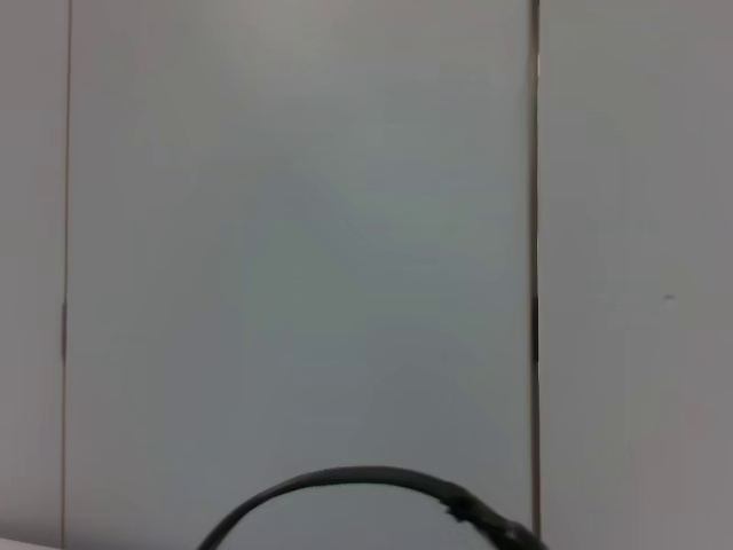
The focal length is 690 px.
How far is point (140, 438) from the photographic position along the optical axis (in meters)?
0.57

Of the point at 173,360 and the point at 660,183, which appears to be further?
the point at 173,360

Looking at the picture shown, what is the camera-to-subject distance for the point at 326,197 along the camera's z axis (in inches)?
19.37

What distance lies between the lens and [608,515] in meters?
0.41

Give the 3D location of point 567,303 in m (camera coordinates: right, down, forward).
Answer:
(0.117, 0.016, 0.422)

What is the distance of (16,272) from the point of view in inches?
23.99

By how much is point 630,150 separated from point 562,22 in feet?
0.30

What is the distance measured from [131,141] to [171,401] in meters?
0.21

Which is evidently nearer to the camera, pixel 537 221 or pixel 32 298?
pixel 537 221

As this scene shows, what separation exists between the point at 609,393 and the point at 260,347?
24.7cm

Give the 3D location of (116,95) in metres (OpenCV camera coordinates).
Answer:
(-0.211, -0.148, 0.574)

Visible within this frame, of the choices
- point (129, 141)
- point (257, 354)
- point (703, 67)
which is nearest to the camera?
point (703, 67)

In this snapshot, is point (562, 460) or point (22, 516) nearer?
point (562, 460)

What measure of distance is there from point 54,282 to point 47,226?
49 millimetres

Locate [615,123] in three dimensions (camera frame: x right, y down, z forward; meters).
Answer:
(0.143, -0.091, 0.413)

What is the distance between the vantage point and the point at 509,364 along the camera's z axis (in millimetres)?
436

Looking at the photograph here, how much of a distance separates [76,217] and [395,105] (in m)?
0.30

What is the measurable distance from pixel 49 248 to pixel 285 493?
0.30 meters

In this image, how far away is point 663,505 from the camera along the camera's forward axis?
1.307 ft

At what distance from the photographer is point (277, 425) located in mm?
506

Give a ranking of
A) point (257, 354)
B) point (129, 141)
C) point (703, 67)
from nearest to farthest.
1. point (703, 67)
2. point (257, 354)
3. point (129, 141)

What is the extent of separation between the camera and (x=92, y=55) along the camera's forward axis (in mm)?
583

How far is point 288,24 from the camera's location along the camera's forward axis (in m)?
0.51
